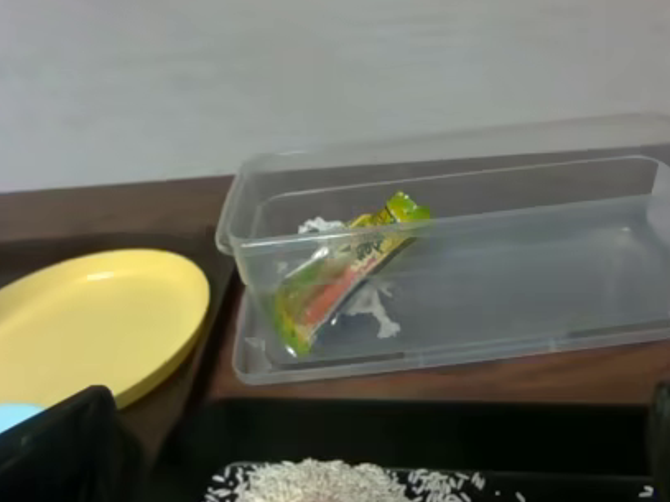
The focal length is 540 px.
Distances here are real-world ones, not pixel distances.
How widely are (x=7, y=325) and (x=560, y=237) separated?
0.41 metres

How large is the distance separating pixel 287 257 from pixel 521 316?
0.534 ft

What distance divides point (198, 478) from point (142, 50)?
450 mm

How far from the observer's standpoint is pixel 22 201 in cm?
64.0

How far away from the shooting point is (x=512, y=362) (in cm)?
32.6

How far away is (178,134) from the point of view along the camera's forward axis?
0.61m

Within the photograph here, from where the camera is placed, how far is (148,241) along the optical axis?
1.662 ft

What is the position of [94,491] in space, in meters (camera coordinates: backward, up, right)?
(-0.094, -0.041, -0.041)

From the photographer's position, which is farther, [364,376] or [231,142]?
[231,142]

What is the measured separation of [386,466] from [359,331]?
100 millimetres

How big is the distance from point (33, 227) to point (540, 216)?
1.664ft

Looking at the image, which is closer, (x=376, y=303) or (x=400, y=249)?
(x=400, y=249)

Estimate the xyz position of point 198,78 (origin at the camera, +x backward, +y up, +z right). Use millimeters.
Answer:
(-574, 184, -144)

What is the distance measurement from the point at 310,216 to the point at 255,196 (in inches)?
1.72

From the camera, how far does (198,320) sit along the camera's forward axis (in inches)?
15.01

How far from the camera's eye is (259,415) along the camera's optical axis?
11.13 inches

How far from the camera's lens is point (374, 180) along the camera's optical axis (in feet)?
1.29

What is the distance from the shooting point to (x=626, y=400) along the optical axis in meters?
0.29

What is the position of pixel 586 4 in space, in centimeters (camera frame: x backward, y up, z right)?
(-50.1, 24.4, 24.9)

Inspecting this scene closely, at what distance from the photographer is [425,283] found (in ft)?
1.21

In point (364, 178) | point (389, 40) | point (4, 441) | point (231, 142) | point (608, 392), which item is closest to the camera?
point (4, 441)

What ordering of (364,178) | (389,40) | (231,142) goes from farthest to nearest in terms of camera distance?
(231,142) > (389,40) > (364,178)

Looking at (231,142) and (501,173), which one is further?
(231,142)
